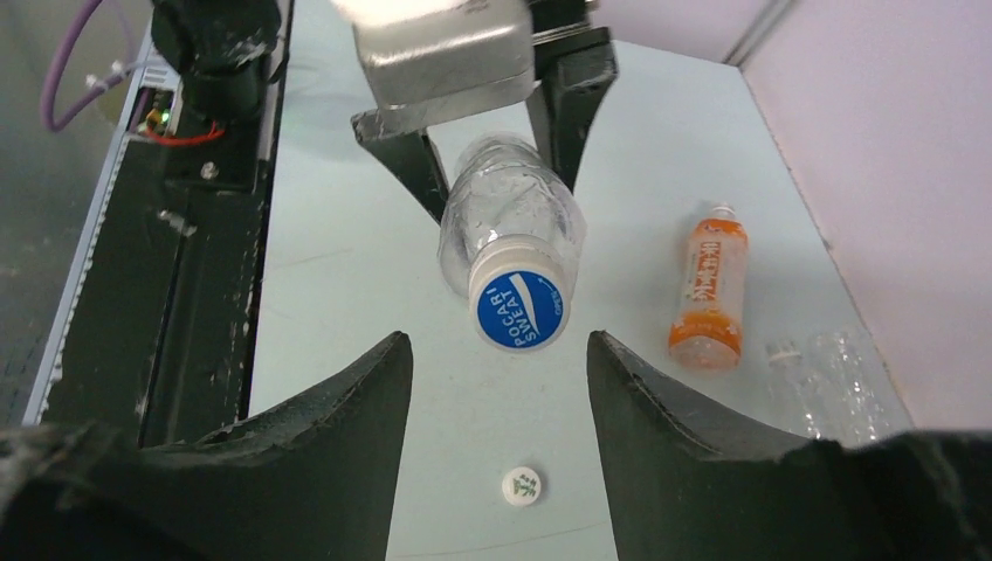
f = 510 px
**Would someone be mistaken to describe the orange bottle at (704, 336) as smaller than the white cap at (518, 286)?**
Yes

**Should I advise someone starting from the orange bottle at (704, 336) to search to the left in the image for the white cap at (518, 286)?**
Yes

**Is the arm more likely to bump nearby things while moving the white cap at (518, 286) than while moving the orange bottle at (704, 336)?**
No

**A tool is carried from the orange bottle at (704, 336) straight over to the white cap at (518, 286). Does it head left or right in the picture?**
Left

